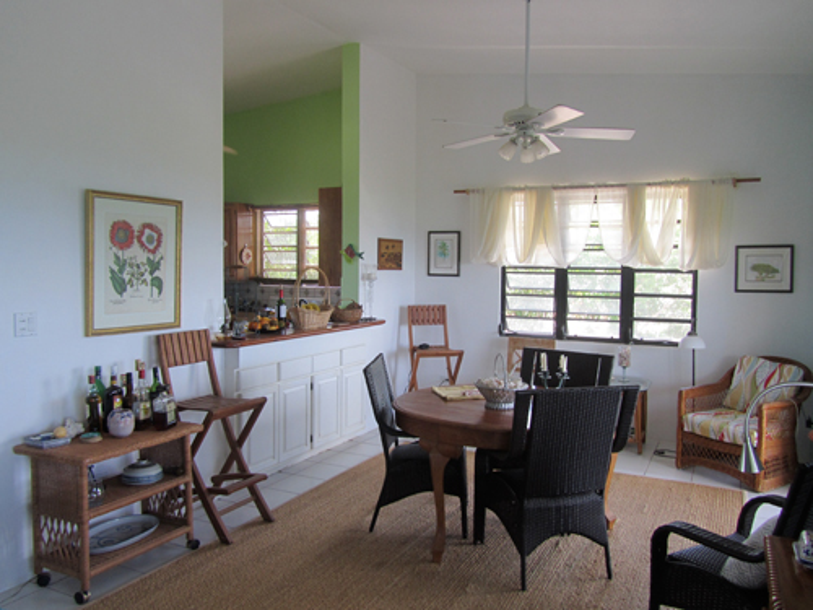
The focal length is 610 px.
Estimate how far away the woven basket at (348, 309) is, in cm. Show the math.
Opposite edges: (332, 312), (362, 312)
Physical size ≈ 26.3 cm
Size in pixels = 362 − 332 = 30 px
Depth = focal length × physical size ÷ size in pixels = 610 × 26.3 ÷ 30 = 534.8 cm
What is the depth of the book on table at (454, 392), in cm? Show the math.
Opposite edges: (434, 393), (479, 391)
Physical size ≈ 26.6 cm
Size in pixels = √((479 − 434)² + (393 − 391)²) = 45 px
Depth = focal length × physical size ÷ size in pixels = 610 × 26.6 ÷ 45 = 360.6 cm
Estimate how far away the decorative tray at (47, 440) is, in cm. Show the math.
Opposite edges: (24, 443), (70, 438)
Physical size ≈ 21.3 cm
Size in pixels = √((70 − 24)² + (443 − 438)²) = 46 px
Depth = focal length × physical size ÷ size in pixels = 610 × 21.3 ÷ 46 = 282.5 cm
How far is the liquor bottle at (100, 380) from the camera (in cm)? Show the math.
Opposite edges: (96, 365), (103, 399)
Physical size ≈ 17.3 cm
Size in pixels = √((103 − 96)² + (399 − 365)²) = 35 px
Depth = focal length × physical size ÷ size in pixels = 610 × 17.3 ÷ 35 = 301.5 cm
